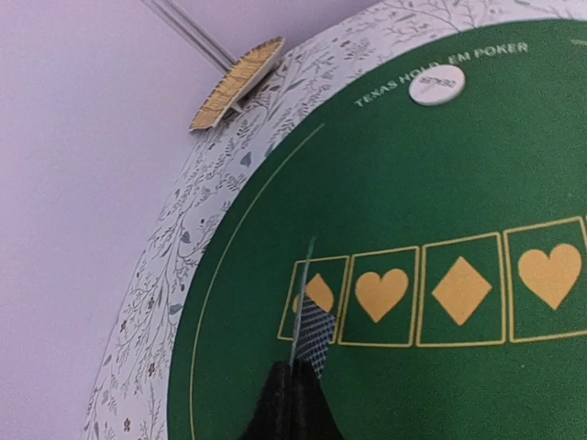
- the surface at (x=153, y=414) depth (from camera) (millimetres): 226
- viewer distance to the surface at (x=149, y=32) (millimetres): 492
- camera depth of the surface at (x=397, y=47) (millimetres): 289
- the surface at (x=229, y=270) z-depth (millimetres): 263
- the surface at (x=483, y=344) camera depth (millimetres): 111
